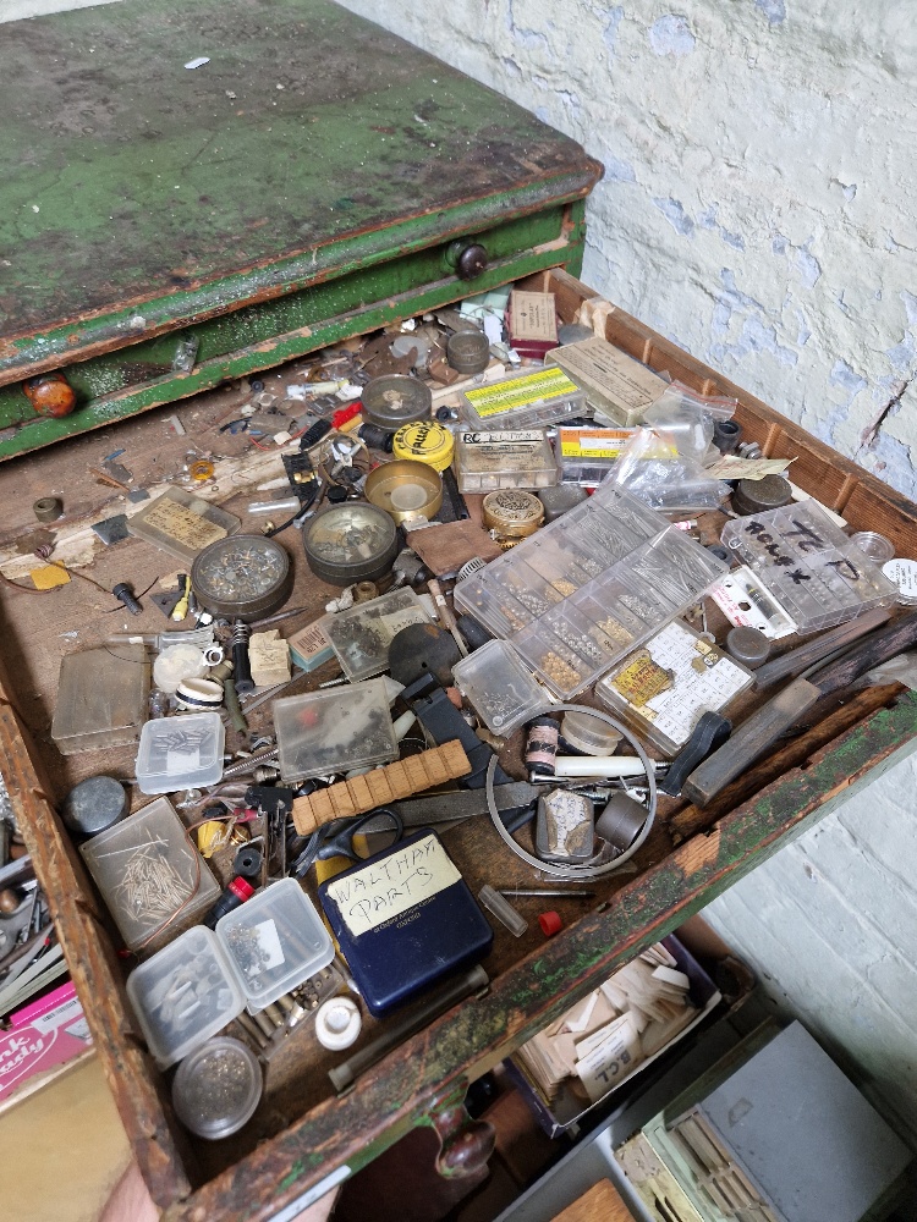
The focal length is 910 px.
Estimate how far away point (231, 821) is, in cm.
52.2
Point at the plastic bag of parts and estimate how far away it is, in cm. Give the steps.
Position in the image: (665, 475)
Opposite edges: (621, 453), (720, 502)
Size in pixels = sqrt((720 - 621)^2 + (502 - 453)^2) = 110 px
Physical size: about 8.2 cm
Depth = focal length * physical size / size in pixels = 910 * 8.2 / 110 = 67.8 cm
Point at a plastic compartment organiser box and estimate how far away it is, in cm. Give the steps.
Position in the image: (589, 587)
Opposite edges: (484, 626), (699, 545)
Size in pixels = sqrt((699 - 484)^2 + (626 - 545)^2) = 230 px
Physical size: about 15.6 cm
Depth = focal length * physical size / size in pixels = 910 * 15.6 / 230 = 61.7 cm
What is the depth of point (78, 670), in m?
0.572
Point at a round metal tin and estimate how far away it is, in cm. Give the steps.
Position in the image: (242, 577)
Opposite edges: (191, 579), (292, 574)
Size in pixels = sqrt((292 - 191)^2 + (579 - 574)^2) = 101 px
Physical size: about 6.9 cm
Depth = focal length * physical size / size in pixels = 910 * 6.9 / 101 = 62.2 cm
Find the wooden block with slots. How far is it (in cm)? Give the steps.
Position in the image: (380, 787)
Opposite edges: (294, 819), (466, 755)
Size in pixels = sqrt((466 - 294)^2 + (819 - 755)^2) = 184 px
Physical size: about 10.6 cm
Depth = focal length * physical size / size in pixels = 910 * 10.6 / 184 = 52.4 cm
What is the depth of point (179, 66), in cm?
85.8
